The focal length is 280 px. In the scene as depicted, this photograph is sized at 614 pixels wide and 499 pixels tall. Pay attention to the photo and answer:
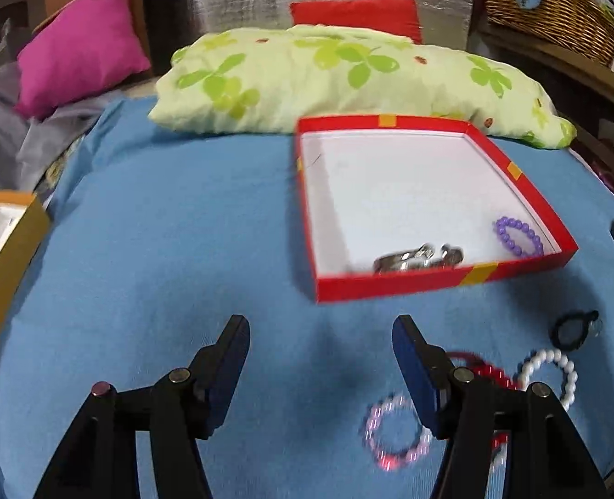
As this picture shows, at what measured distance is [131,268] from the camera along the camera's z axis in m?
0.231

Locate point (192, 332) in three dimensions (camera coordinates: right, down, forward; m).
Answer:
(-0.085, 0.061, 0.189)

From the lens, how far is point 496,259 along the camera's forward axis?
0.700 ft

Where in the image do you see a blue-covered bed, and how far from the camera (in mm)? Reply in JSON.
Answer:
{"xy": [172, 226], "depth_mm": 265}

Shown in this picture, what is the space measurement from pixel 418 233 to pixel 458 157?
0.174 metres

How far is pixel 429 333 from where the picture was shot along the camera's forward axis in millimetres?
179

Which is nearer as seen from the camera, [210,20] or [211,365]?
[211,365]

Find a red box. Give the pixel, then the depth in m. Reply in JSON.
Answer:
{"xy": [438, 282], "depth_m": 0.191}

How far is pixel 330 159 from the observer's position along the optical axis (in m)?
0.324

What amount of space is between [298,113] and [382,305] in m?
0.283

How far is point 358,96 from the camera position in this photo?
1.159 feet

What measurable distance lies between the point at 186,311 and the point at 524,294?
28.2 centimetres

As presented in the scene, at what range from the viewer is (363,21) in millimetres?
646

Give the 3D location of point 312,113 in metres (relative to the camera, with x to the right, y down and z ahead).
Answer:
(0.006, -0.188, 0.357)

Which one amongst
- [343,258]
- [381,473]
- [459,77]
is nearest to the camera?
[381,473]

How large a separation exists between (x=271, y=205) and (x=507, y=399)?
25.4 centimetres

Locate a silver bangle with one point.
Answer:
(416, 258)

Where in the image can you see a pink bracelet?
[395, 433]

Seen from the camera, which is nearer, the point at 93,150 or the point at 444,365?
the point at 444,365

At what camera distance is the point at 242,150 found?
1.179ft

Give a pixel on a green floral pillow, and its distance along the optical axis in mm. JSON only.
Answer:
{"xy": [346, 75], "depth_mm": 335}

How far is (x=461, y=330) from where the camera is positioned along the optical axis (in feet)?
0.584
